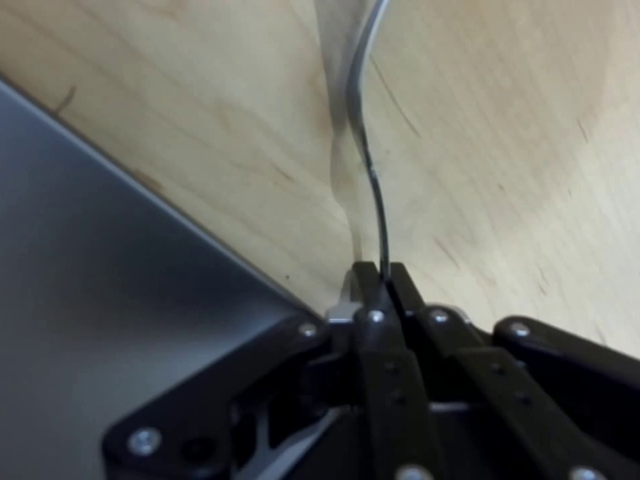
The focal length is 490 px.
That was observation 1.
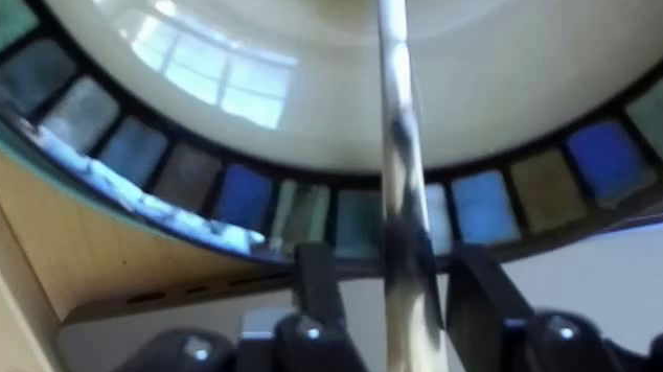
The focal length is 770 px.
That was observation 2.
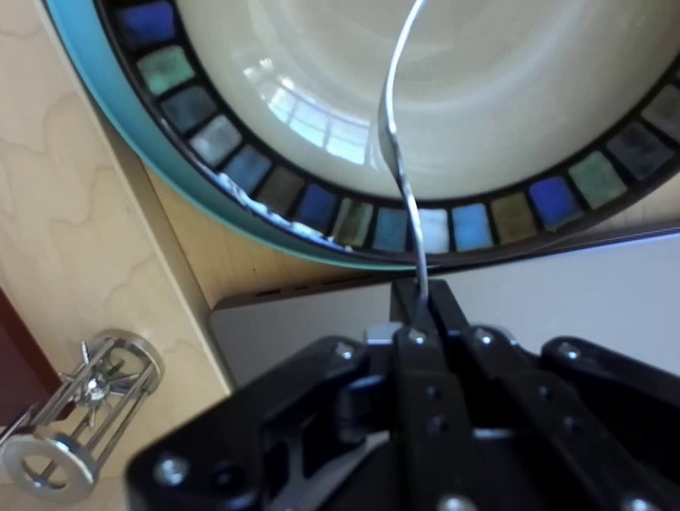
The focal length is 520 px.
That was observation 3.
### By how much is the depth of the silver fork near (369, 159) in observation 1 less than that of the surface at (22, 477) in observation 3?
7.1 cm.

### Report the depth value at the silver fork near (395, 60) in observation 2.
16.9 cm.

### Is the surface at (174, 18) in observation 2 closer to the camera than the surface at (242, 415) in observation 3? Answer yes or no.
No.

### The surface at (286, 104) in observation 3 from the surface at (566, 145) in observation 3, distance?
10.3 cm.

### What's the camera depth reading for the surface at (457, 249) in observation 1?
19.9 cm.

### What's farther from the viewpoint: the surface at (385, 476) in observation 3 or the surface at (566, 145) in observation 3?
The surface at (566, 145) in observation 3.

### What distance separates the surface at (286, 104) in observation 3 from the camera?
20.0 cm.

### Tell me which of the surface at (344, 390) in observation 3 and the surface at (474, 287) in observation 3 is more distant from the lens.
The surface at (474, 287) in observation 3.

